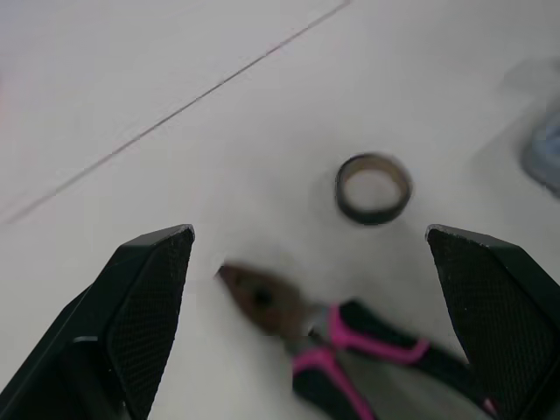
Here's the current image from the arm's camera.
**Scanning sideways across the image, starting from which edge, right or left, would the black tape roll at column 368, row 161 turn up later?**
left

**After rotating the image 180 degrees, would the pliers at column 313, row 330 be shown higher than the black tape roll at column 368, row 161?**
yes

**Which way, left or right, is the correct direction to pan the camera to centre the black tape roll at column 368, row 161?**
right

